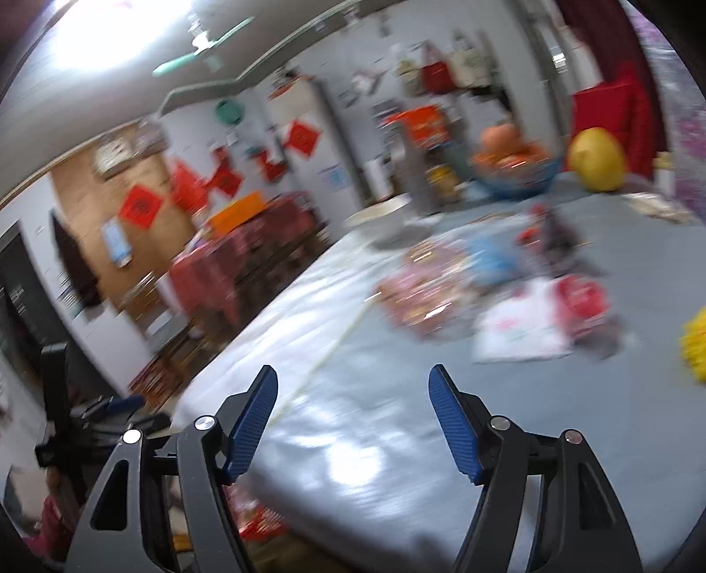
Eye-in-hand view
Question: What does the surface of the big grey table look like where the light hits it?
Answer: It looks smooth and shiny, with a bright white reflection.

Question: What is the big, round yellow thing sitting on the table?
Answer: It looks like a large yellow fruit, possibly a pomelo or melon.

Question: distance from camera to the red wrapper at (583, 299), in inches? Number only.
Answer: 6.0

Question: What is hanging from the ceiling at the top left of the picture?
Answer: a ceiling fan

